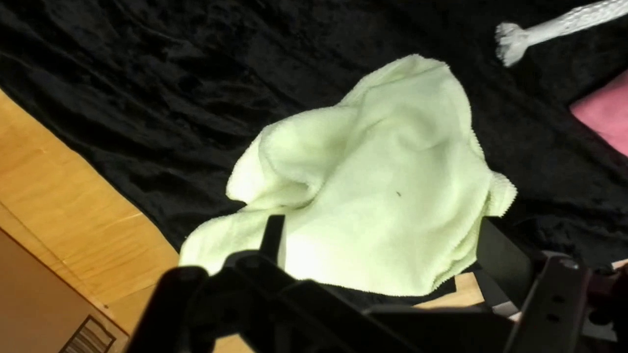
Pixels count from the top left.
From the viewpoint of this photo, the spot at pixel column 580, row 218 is 27.0 cm away.
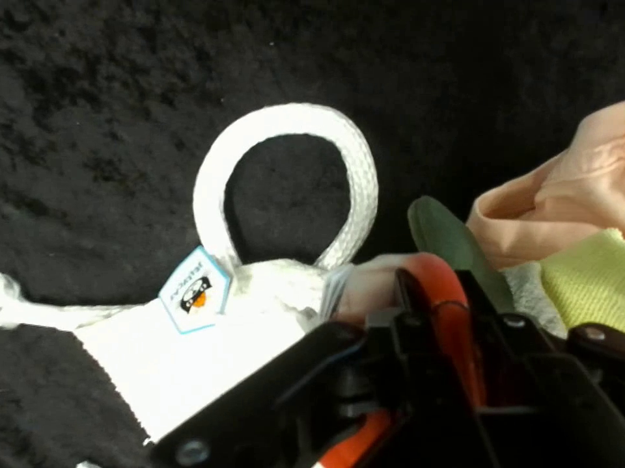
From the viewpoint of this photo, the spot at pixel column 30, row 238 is 26.9 cm away.
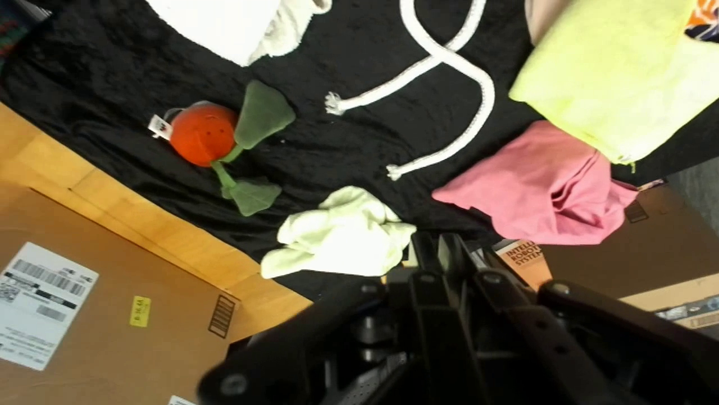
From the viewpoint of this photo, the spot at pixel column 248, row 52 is 44.8 cm away.
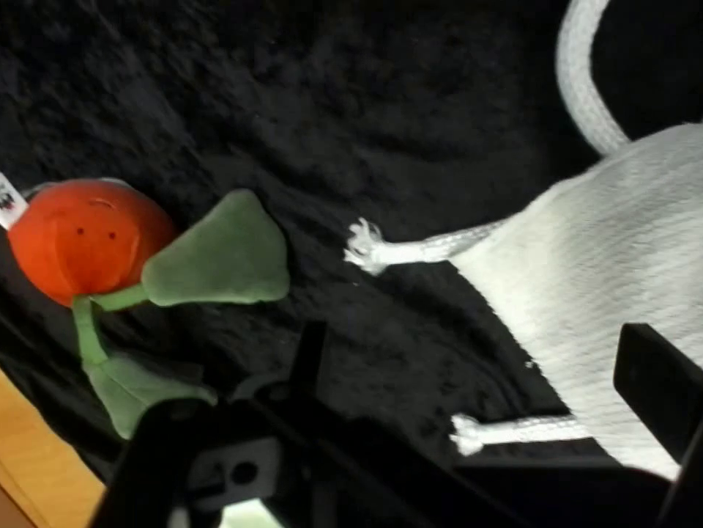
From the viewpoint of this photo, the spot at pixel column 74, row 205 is 29.6 cm away.
